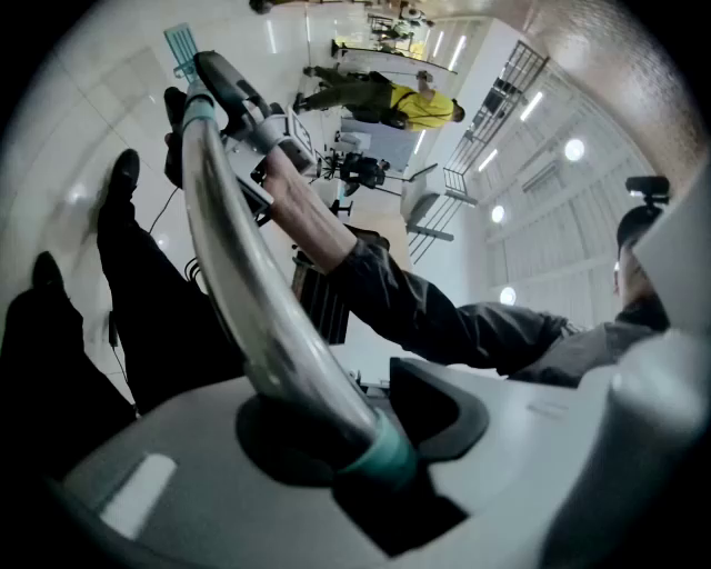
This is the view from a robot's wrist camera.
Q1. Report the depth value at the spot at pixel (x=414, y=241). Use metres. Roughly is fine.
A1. Along the camera's viewing axis, the spot at pixel (x=414, y=241) is 3.9 m out.

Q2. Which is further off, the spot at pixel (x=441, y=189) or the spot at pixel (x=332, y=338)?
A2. Ranking the spot at pixel (x=441, y=189) and the spot at pixel (x=332, y=338) by depth, the farther comes out as the spot at pixel (x=441, y=189).

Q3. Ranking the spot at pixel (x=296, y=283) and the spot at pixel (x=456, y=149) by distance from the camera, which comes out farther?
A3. Between the spot at pixel (x=296, y=283) and the spot at pixel (x=456, y=149), the one lying at greater depth is the spot at pixel (x=456, y=149).

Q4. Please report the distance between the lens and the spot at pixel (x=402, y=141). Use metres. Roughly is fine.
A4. The distance from the camera to the spot at pixel (x=402, y=141) is 3.1 m.

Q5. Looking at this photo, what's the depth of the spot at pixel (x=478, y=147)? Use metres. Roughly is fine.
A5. The photo places the spot at pixel (x=478, y=147) at a depth of 3.3 m.

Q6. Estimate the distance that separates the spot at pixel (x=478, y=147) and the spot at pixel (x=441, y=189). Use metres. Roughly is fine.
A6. The spot at pixel (x=441, y=189) lies at a distance from the spot at pixel (x=478, y=147) of about 1.8 m.

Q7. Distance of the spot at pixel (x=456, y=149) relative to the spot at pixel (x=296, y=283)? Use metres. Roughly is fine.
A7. The vector from the spot at pixel (x=296, y=283) to the spot at pixel (x=456, y=149) has a length of 5.4 m.

